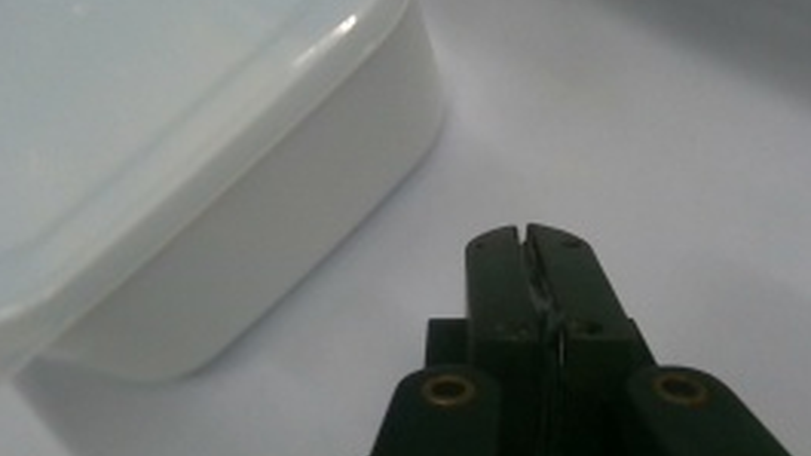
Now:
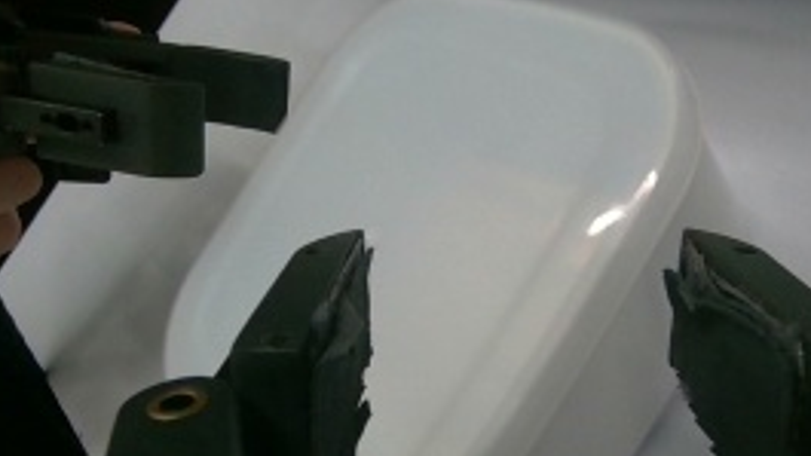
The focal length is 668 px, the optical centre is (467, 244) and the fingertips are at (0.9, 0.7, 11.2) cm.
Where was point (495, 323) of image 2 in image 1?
[169, 122]
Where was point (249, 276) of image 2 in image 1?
out of view
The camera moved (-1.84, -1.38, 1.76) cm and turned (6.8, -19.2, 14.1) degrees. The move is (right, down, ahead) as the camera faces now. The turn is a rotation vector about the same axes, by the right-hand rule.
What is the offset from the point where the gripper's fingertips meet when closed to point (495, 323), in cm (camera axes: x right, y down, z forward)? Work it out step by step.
Same point in image 1: (169, 122)
Lens distortion: small
Corrected for the turn = (169, 122) rotated by (-6.8, 19.2, -14.1) degrees = (401, 252)
Parallax in x = 401 − 495 = -94 px
Pixels from centre = 401 − 467 = -66 px
Depth = (focal length × move right − pixels from centre × move ahead) / parallax = (668 × (-1.84) − (-66) × 1.76) / (-94) = (-1229.12 − (-116.16)) / (-94) = -1112.96 / (-94) = 11.8 cm
Right of the camera = (x − centre x) × depth / focal length = (495 − 467) × 11.8 / 668 = 0.5 cm
Down from the camera = (y − centre y) × depth / focal length = (323 − 244) × 11.8 / 668 = 1.4 cm
From the fingertips = (right, down, depth) − fingertips = (0.5, 1.4, 11.8) − (0.9, 0.7, 11.2) = (-0.4, 0.7, 0.6) cm
Between the fingers? yes
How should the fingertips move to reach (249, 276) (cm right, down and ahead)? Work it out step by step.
Same point in image 1: out of view, so can't triangulate
Estimated depth ≈ 16.8 cm
Right of the camera = (x − centre x) × depth / focal length = (249 − 467) × 16.8 / 668 = -5.5 cm
Down from the camera = (y − centre y) × depth / focal length = (276 − 244) × 16.8 / 668 = 0.8 cm
From the fingertips = (right, down, depth) − fingertips = (-5.5, 0.8, 16.8) − (0.9, 0.7, 11.2) = (-6.4, 0.1, 5.6) cm
Between the fingers? no
